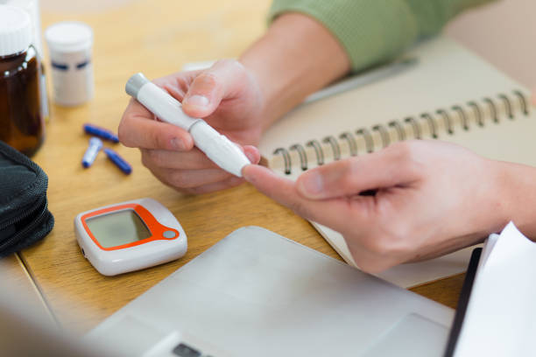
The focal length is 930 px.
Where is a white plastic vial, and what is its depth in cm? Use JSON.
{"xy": [71, 62], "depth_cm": 74.1}
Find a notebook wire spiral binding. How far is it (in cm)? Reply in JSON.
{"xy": [408, 129], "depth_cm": 74.6}
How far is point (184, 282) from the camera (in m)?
0.59
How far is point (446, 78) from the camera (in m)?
0.83
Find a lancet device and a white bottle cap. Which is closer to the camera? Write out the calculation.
Lancet device: pixel (188, 123), depth ≈ 61.9 cm
White bottle cap: pixel (68, 37), depth ≈ 73.3 cm
Depths: 61.9 < 73.3
Closer to the camera: lancet device
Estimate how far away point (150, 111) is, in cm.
64.5
